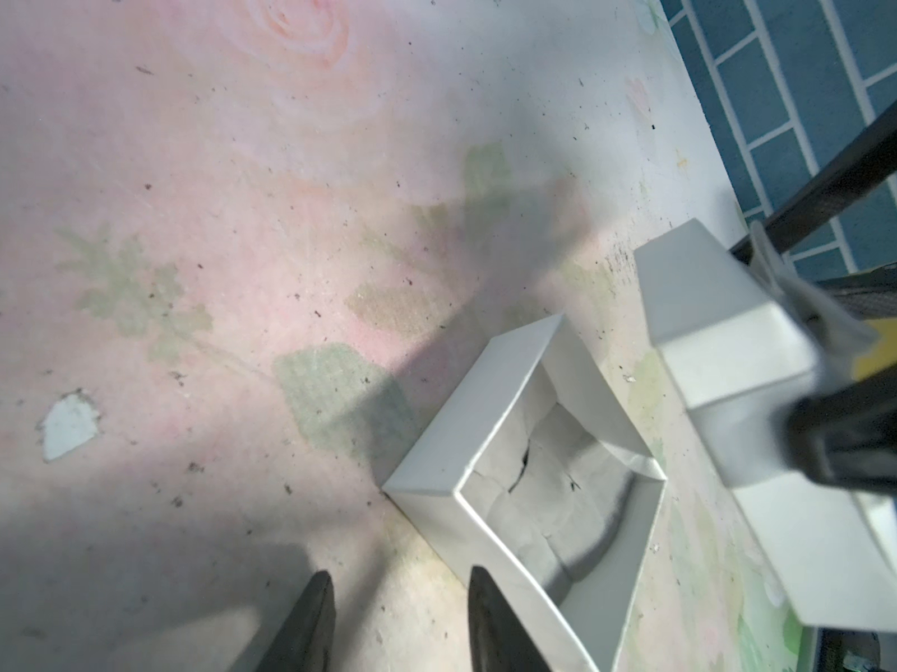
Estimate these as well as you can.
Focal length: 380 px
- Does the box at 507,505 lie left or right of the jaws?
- right
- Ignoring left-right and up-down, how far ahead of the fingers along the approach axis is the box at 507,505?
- around 3.4 centimetres
